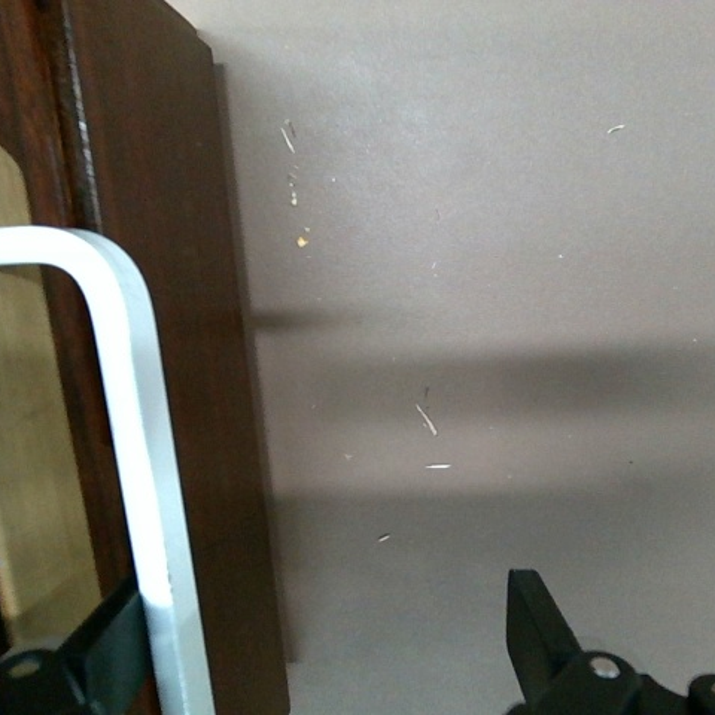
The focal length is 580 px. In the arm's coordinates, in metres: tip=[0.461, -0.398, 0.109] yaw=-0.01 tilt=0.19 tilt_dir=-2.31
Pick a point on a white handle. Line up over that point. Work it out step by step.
White handle: pixel (110, 282)
Where the gripper would land: (386, 436)
Error right in the image ≈ -0.041 m
Error up in the image ≈ 0.089 m
Image right, in the arm's axes = (cos(yaw), sin(yaw)) = (cos(-0.01), sin(-0.01)) = (1.000, -0.010)
Image up, in the arm's axes = (-sin(yaw), cos(yaw)) = (0.010, 1.000)
Move = error right * image right + error up * image up = -0.041 * (1.000, -0.010) + 0.089 * (0.010, 1.000) = (-0.040, 0.089) m
Target = tip + move = (0.461, -0.398) + (-0.040, 0.089) = (0.421, -0.309) m
Length of the move = sqrt((-0.040)^2 + 0.089^2) = 0.098 m
Lined up already (within 0.02 m)? 0.098 >= 0.02, so no
